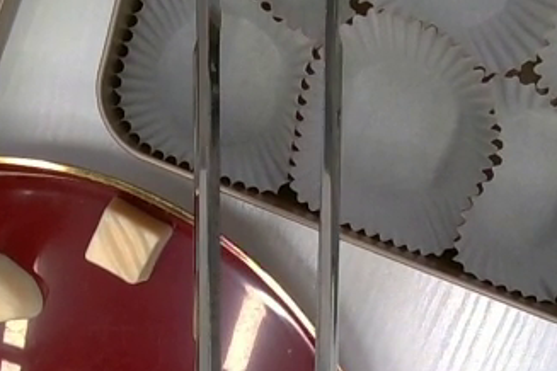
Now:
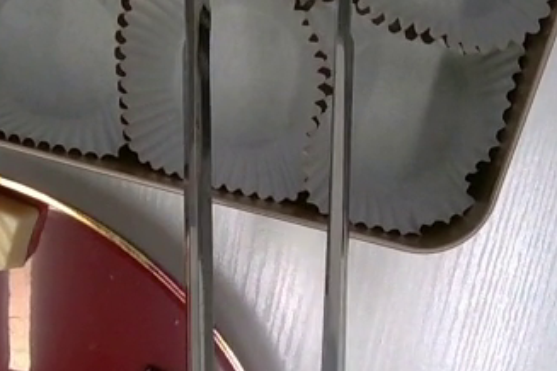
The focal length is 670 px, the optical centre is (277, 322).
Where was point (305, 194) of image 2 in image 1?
[453, 252]
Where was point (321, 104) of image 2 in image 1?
[487, 173]
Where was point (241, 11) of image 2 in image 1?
[412, 70]
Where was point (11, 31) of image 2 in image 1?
[181, 57]
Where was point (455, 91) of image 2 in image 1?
out of view
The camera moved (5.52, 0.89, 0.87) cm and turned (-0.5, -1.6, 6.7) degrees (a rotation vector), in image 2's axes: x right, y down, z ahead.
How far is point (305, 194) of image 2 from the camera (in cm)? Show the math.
Match in image 1: (453, 252)
Lens distortion: small
Without the rotation = (453, 252) rotated by (0.5, 1.6, -6.7) degrees = (463, 224)
Shift in x = 463 - 305 = 158 px
Pixels from centre = 463 - 277 = 186 px
Depth = (focal length × move right - pixels from centre × move ahead) / shift = (670 × 5.52 - 186 × 0.87) / 158 = (3698.4 - 161.82) / 158 = 3536.58 / 158 = 22.4 cm
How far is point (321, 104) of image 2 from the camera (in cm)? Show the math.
Match in image 1: (487, 173)
Lens distortion: small
Without the rotation = (487, 173) rotated by (0.5, 1.6, -6.7) degrees = (489, 141)
Shift in x = 489 - 321 = 168 px
Pixels from centre = 489 - 277 = 212 px
Depth = (focal length × move right - pixels from centre × move ahead) / shift = (670 × 5.52 - 212 × 0.87) / 168 = (3698.4 - 184.44) / 168 = 3513.96 / 168 = 20.9 cm
